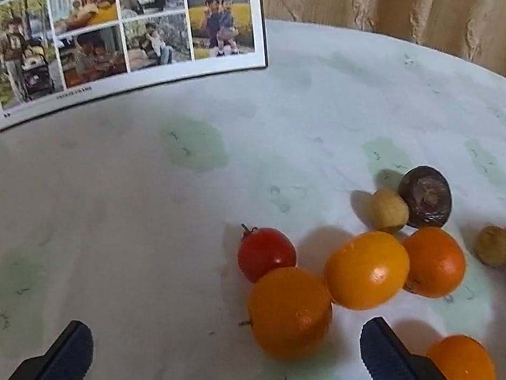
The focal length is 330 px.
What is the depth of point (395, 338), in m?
0.089
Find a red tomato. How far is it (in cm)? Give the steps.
Location: (263, 249)
Endpoints: (237, 259), (288, 238)
Size in pixels = √((288 − 237)² + (259 − 238)²) = 55 px
Actual size ≈ 2.7 cm
Depth = focal length × actual size ÷ size in pixels = 330 × 2.7 ÷ 55 = 16.2 cm
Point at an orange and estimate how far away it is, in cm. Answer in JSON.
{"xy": [365, 271], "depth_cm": 14.2}
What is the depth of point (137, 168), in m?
0.229
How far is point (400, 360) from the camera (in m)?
0.079
